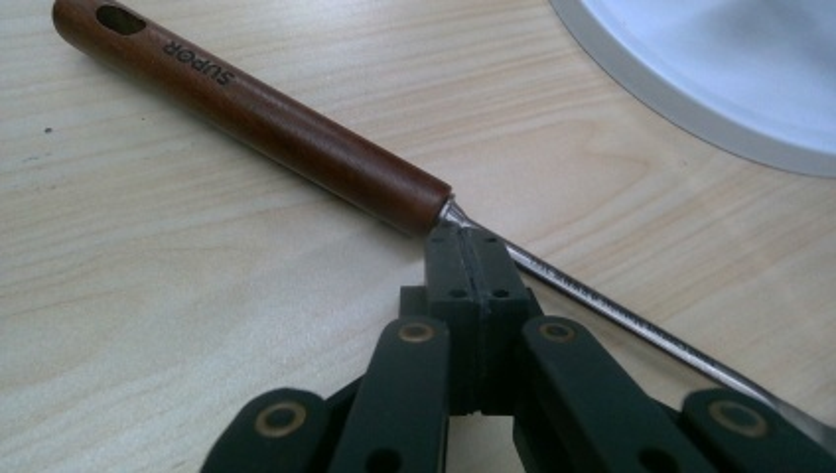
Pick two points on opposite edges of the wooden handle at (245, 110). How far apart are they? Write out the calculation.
Actual size ~ 1.7 cm
Edges: (233, 134), (261, 83)
Size in the image = sqrt((261 - 233)**2 + (134 - 83)**2) = 58 px
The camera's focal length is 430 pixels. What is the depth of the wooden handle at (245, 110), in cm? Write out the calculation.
Distance from the camera = focal length * actual size / size in the image = 430 * 1.7 / 58 = 12.6 cm
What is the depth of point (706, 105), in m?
0.152
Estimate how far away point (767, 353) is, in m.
0.131
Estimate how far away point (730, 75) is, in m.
0.163
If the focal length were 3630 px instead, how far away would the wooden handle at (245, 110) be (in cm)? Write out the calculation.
Distance from the camera = focal length * actual size / size in the image = 3630 * 1.7 / 58 = 106.4 cm
